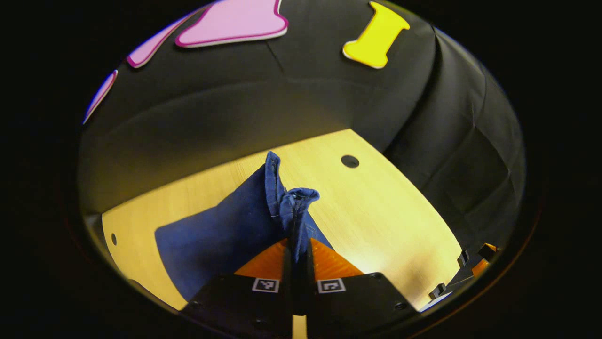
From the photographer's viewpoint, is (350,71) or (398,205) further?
(398,205)

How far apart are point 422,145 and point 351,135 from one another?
0.355m

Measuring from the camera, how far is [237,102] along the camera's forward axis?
194mm

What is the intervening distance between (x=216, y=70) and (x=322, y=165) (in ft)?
1.118

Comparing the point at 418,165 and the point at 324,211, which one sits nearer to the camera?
the point at 324,211

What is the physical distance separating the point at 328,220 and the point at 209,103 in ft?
1.068

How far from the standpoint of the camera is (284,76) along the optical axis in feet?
0.639

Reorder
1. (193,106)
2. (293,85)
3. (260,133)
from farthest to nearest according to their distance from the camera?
(260,133) → (293,85) → (193,106)

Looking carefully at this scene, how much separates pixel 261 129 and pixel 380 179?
35.5cm

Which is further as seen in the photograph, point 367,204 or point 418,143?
point 418,143

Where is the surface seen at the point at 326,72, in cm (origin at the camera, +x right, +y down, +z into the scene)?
(5.0, -21.6, 22.5)

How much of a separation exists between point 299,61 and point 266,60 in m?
0.061

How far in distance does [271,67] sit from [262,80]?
2.8 centimetres

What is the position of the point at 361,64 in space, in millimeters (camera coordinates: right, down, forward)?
(135, -268, 229)

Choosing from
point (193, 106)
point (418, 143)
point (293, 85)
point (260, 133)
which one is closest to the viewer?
point (193, 106)

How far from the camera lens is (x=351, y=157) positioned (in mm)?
427

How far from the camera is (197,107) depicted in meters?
0.159

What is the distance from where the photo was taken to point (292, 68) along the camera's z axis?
0.187 m

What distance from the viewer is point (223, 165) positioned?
34.5 cm

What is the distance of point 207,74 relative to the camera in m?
0.123

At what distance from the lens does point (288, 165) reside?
0.377 m

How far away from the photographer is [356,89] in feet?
0.963

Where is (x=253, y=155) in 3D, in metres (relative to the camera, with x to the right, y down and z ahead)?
(-0.121, -0.048, 0.374)
